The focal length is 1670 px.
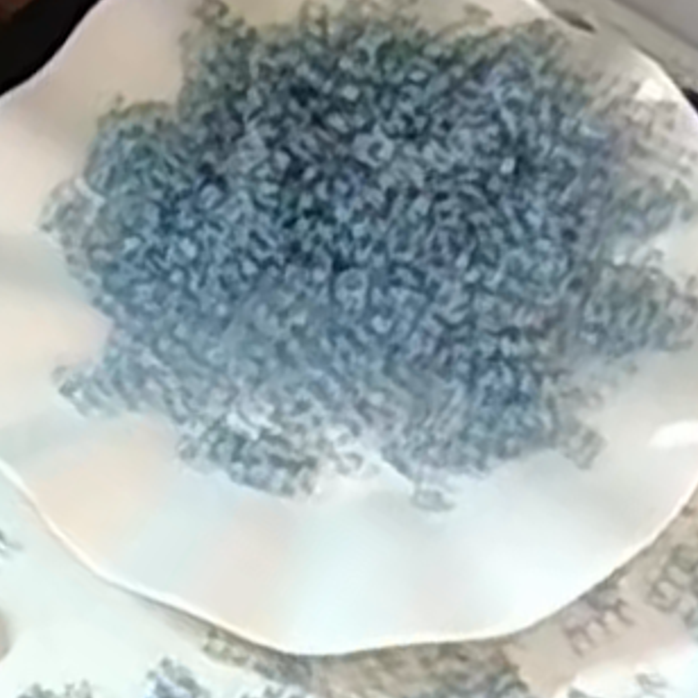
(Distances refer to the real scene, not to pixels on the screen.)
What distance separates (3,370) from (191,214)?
0.193 feet

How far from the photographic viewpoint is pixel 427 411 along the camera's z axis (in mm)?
393

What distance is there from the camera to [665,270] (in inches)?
15.96

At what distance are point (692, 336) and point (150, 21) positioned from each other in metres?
0.156

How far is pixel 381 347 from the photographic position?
393 mm

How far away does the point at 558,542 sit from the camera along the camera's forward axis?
376 mm

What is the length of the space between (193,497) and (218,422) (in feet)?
0.070

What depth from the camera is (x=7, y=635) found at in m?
0.373

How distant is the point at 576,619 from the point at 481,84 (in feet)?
0.427

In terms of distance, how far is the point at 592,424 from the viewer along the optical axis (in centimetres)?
39.1

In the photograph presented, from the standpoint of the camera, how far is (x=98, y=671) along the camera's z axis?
369mm

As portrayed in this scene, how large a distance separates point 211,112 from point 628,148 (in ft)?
0.336

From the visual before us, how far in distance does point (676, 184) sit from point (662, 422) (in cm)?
6.4

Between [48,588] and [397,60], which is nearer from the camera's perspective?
[48,588]

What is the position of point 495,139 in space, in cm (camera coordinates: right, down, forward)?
(3.5, -5.0, 40.6)

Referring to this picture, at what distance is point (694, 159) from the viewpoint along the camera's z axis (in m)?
0.418

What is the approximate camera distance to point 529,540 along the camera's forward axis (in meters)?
0.378

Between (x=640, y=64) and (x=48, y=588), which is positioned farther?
(x=640, y=64)

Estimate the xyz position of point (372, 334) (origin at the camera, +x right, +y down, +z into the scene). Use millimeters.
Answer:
(5, -3, 393)

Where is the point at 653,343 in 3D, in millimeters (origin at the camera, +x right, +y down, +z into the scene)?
(71, -1, 400)
